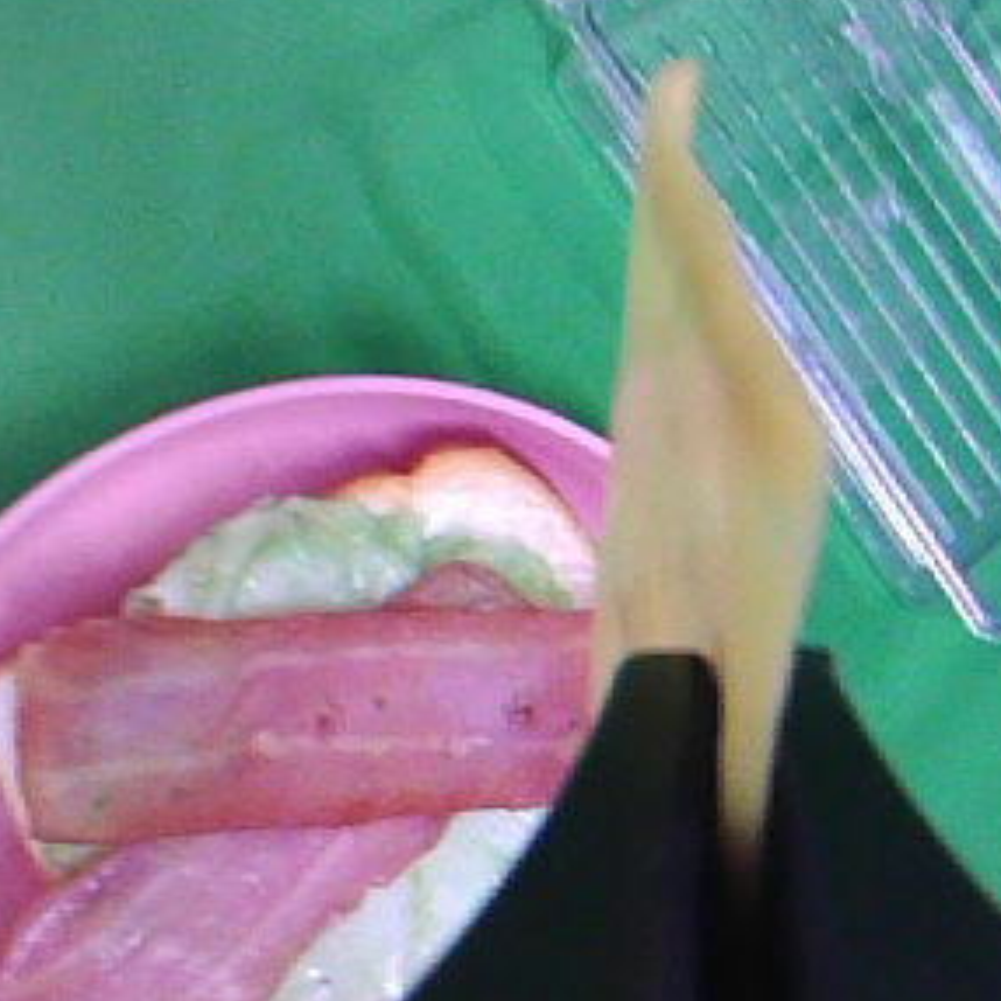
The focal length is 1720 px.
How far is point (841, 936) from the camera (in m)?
0.08
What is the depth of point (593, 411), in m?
0.43
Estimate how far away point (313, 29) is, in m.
0.43
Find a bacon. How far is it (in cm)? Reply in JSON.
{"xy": [323, 719], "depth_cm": 36.4}
